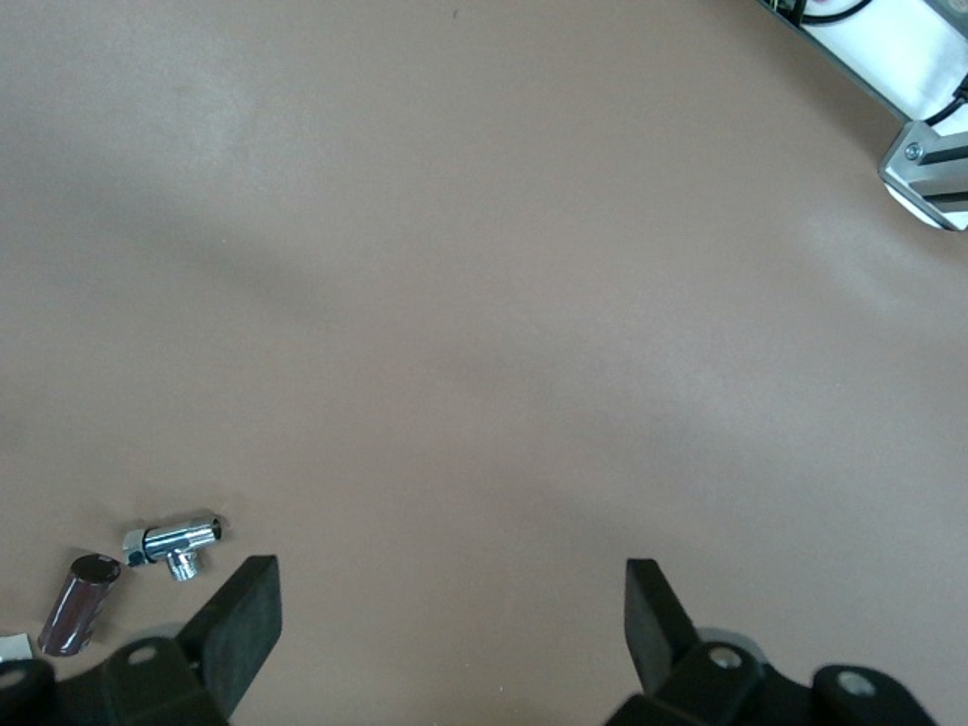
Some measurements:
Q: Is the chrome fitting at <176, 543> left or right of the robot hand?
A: Left, that's it.
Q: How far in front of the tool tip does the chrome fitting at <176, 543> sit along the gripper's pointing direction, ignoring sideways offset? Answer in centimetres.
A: Approx. 21.6 centimetres.
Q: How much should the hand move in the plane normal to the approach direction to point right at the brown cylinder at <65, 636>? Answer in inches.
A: Go 10.6 inches to the left and 5.2 inches down.
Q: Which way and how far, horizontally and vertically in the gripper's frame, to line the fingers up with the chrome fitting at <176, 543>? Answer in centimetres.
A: Aligning the claw with the chrome fitting at <176, 543> in the tool frame takes 19.8 centimetres to the left and 7.3 centimetres down.
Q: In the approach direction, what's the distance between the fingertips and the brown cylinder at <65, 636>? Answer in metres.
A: 0.208 metres.
